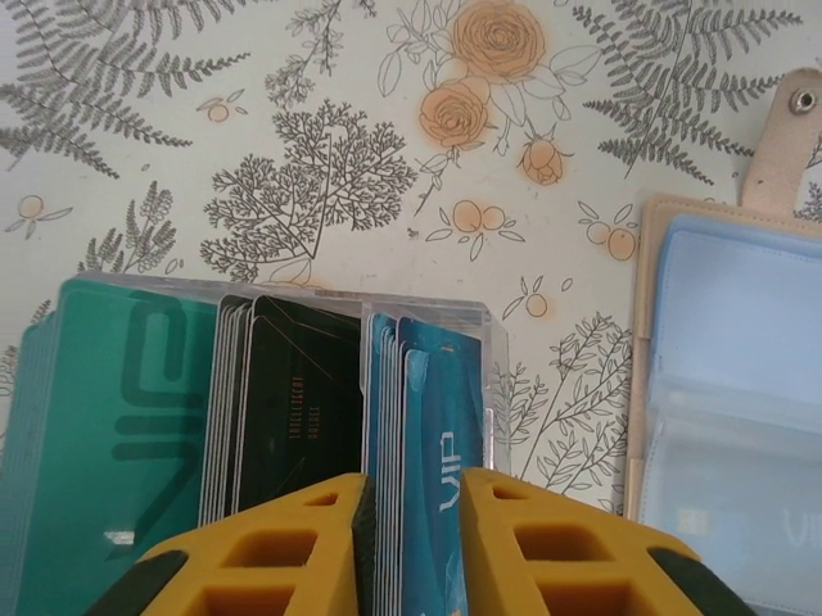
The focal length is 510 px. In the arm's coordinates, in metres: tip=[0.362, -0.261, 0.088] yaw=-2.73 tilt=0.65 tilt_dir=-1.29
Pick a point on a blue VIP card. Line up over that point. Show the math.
Blue VIP card: pixel (443, 438)
Where the gripper would land: (404, 476)
Gap right in the picture ≈ 0.011 m
Gap up in the picture ≈ 0.008 m
Picture right, in the arm's axes = (cos(yaw), sin(yaw)) = (cos(-2.73), sin(-2.73)) = (-0.916, -0.400)
Picture up, in the arm's axes = (-sin(yaw), cos(yaw)) = (0.400, -0.916)
Move = gap right * picture right + gap up * picture up = 0.011 * (-0.916, -0.400) + 0.008 * (0.400, -0.916) = (-0.007, -0.012) m
New position = tip + move = (0.362, -0.261) + (-0.007, -0.012) = (0.355, -0.273) m
Distance to move = sqrt((-0.007)^2 + (-0.012)^2) = 0.014 m
Already lined up (within 0.02 m)? 0.014 < 0.02, so yes
